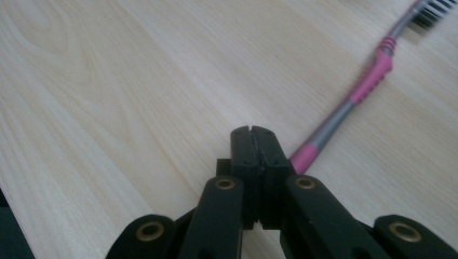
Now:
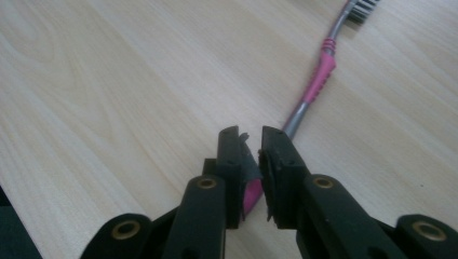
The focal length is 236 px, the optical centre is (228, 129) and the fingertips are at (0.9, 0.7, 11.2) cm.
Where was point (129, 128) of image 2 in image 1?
[148, 130]
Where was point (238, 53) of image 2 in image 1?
[274, 49]
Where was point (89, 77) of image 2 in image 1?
[105, 70]
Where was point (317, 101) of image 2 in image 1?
[364, 104]
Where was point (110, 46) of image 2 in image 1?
[130, 38]
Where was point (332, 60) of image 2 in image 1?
[389, 62]
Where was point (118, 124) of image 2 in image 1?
[136, 124]
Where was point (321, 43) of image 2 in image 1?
[378, 43]
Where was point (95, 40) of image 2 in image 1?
[113, 30]
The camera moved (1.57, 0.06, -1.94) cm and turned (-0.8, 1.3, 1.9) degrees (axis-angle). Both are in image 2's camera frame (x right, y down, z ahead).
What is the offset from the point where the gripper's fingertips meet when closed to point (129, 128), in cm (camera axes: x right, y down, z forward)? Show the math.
Match in image 1: (148, 130)
Lens distortion: small, but the point shifts too little to triangulate reliably
Estimated depth ≈ 14.5 cm
Right of the camera = (x - centre x) * depth / focal length = (129 - 228) * 14.5 / 236 = -6.1 cm
Down from the camera = (y - centre y) * depth / focal length = (128 - 129) * 14.5 / 236 = -0.1 cm
Offset = (right, down, depth) - fingertips = (-6.1, -0.1, 14.5) - (0.9, 0.7, 11.2) = (-7.0, -0.8, 3.3) cm
Would closing now pinch that exact spot? no
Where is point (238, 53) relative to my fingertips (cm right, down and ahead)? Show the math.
Match in image 1: (274, 49)
Lens distortion: small
With the camera's turn undone = (274, 49) rotated by (0.8, -1.3, -1.9) degrees = (266, 44)
Shift in x = 266 - 238 = 28 px
Pixels from centre = 266 - 228 = 38 px
Depth = (focal length * move right - pixels from centre * move ahead) / shift = (236 * 1.57 - 38 * (-1.94)) / 28 = (370.52 - (-73.72)) / 28 = 444.24 / 28 = 15.9 cm
Right of the camera = (x - centre x) * depth / focal length = (238 - 228) * 15.9 / 236 = 0.7 cm
Down from the camera = (y - centre y) * depth / focal length = (53 - 129) * 15.9 / 236 = -5.1 cm
Offset = (right, down, depth) - fingertips = (0.7, -5.1, 15.9) - (0.9, 0.7, 11.2) = (-0.2, -5.8, 4.7) cm
Would closing now pinch that exact spot? no
